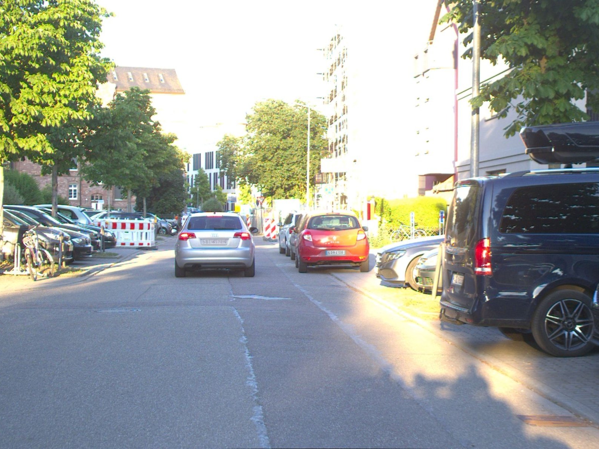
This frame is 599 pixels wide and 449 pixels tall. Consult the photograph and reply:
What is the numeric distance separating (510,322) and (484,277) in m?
0.52

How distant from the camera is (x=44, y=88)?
28626 mm

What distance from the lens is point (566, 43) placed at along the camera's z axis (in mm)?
18526

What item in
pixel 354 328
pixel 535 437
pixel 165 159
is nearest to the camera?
pixel 535 437

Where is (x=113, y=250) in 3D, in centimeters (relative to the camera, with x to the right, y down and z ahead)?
(-560, 77, 3874)

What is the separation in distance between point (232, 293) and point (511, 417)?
13.7m

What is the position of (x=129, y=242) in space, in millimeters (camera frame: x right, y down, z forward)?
(-5480, 572, 41390)

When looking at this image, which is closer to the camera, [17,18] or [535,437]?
[535,437]

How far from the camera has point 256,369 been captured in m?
12.3

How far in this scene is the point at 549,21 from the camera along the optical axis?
1832cm

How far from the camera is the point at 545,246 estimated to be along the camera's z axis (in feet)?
42.6

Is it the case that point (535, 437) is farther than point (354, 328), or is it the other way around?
point (354, 328)

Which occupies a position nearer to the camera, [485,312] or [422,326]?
[485,312]

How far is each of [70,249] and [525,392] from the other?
823 inches

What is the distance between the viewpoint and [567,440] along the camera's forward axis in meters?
8.88

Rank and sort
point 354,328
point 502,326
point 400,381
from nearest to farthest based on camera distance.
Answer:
point 400,381 → point 502,326 → point 354,328

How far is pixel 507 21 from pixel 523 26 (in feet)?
7.67

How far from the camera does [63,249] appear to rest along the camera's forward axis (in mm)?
30769

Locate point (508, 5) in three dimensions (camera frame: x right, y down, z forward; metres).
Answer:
(2.95, -3.07, 18.03)

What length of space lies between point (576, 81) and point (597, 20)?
5.02 ft

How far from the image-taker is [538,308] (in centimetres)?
1296

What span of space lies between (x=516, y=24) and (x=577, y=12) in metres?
2.44

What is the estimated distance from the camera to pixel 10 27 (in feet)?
89.6
